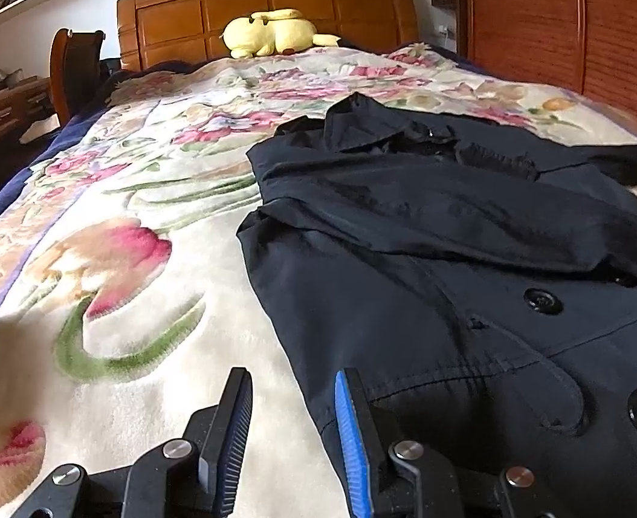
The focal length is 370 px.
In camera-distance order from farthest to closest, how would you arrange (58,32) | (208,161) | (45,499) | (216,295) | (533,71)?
(533,71), (58,32), (208,161), (216,295), (45,499)

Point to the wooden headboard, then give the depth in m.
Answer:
(266, 3), 1.382 m

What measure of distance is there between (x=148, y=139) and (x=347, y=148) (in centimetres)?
41.4

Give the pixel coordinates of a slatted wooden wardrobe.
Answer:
(635, 20)

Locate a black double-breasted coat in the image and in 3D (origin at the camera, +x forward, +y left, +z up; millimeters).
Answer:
[515, 269], at (224, -132, -5)

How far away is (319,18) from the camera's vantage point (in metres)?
1.452

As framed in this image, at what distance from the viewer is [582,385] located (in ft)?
0.458

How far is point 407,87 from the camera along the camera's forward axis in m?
0.835

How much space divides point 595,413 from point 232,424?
159mm

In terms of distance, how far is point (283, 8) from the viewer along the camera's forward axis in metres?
1.404

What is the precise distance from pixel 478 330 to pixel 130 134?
0.747 metres

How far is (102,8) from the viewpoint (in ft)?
4.107

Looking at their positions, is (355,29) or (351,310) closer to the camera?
(351,310)

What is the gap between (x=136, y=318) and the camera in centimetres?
20.8

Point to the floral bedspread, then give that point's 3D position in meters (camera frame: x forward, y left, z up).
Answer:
(133, 317), at (0.209, 0.114, -0.035)

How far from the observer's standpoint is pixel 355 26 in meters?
1.493

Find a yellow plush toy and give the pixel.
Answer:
(273, 33)

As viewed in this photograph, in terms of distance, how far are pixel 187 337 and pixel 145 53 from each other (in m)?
1.682

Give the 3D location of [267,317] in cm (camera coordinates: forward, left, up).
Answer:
(20.4, 2.8, -3.2)

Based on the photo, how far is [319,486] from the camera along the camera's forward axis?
122 millimetres

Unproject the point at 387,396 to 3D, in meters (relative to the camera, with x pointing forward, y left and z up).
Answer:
(0.138, -0.028, -0.054)

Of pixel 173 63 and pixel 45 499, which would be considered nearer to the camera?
pixel 45 499
